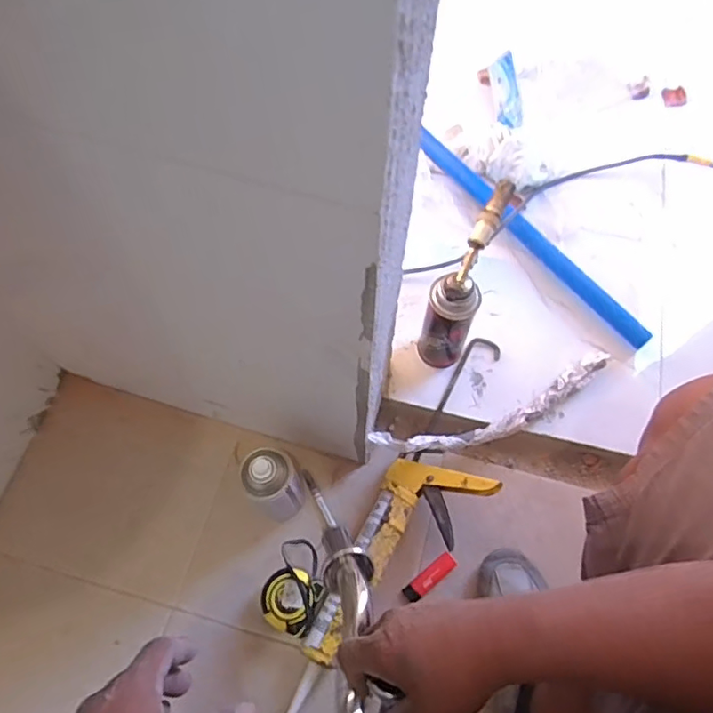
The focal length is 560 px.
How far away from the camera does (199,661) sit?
2.380ft

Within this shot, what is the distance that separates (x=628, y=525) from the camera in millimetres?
474

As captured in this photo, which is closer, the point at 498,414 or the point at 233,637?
the point at 233,637

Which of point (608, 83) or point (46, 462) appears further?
point (608, 83)

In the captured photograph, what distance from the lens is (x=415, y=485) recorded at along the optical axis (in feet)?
2.468

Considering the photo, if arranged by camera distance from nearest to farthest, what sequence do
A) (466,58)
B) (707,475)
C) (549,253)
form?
(707,475)
(549,253)
(466,58)

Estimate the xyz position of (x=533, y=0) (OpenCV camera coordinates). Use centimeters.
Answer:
(36.4, -72.8, 112.3)

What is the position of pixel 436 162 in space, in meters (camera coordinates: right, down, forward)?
(0.144, -0.349, 0.991)

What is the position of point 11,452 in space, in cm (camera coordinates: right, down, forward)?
(-47.4, 13.1, 77.3)

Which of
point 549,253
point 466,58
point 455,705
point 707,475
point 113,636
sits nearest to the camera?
point 455,705

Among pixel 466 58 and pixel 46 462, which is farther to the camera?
pixel 466 58

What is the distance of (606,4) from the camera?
1143mm

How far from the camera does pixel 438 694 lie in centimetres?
38.8

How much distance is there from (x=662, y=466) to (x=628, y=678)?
187 millimetres

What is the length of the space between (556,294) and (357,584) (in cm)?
56.7

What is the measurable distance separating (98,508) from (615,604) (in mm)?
697

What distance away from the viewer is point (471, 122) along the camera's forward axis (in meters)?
1.012

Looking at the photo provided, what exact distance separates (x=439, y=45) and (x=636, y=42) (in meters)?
0.400

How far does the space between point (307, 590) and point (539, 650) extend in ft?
1.358

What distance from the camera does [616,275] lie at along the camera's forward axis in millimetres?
925

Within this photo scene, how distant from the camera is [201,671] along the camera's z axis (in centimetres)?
72.1

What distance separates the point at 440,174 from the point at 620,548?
0.712 meters

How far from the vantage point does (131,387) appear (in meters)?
0.838
